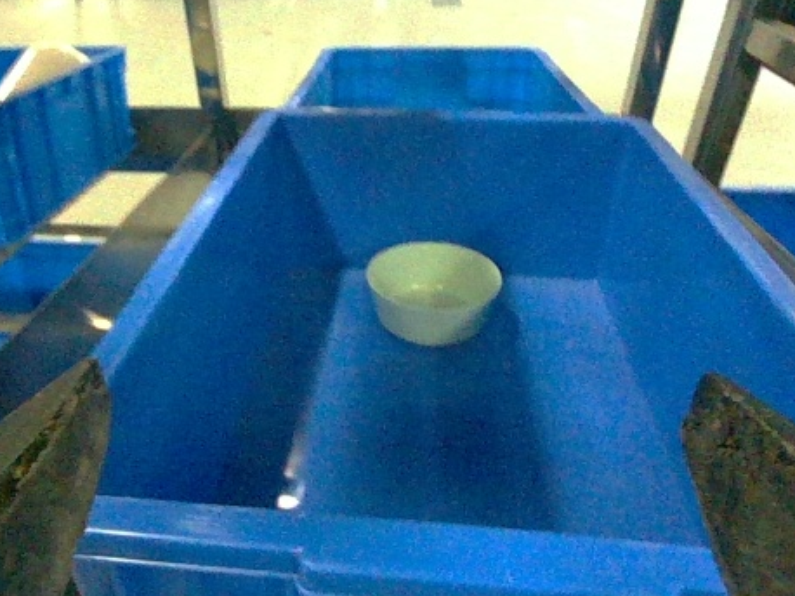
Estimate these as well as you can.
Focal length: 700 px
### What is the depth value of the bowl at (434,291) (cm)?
Somewhere near 67.0 centimeters.

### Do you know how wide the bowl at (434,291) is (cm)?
About 11.3 centimeters, judging by the image.

